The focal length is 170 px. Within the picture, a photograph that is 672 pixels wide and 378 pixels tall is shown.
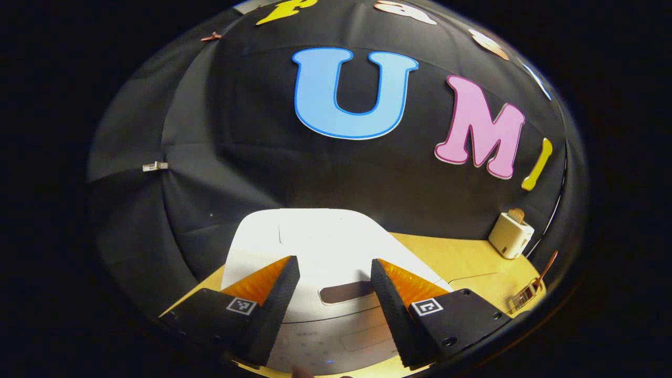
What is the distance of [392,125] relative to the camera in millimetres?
371

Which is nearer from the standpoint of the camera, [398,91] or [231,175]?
[398,91]

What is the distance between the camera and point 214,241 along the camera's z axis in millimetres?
514

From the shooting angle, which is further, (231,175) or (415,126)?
(231,175)

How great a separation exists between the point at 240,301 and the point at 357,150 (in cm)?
42.7

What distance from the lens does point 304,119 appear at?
1.277ft

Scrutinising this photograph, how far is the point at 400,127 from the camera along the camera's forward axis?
37.3 centimetres

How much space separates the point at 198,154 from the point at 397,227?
2.541ft

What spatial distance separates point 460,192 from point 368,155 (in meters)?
0.340

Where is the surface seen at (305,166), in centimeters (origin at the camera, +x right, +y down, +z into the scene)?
(-8.6, -8.7, 47.3)

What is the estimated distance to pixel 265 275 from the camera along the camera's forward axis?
10.4 centimetres

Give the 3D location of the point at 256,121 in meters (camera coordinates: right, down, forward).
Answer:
(-0.226, -0.234, 0.404)

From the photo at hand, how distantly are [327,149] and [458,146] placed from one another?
0.371 metres

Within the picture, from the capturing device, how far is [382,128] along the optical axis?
0.379 m

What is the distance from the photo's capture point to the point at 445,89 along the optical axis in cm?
28.6

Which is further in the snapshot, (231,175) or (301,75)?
(231,175)

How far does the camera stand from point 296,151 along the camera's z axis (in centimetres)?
44.8

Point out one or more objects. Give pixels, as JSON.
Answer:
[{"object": "white rice cooker", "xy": [325, 236]}, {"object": "chopstick holder", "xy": [522, 296]}]
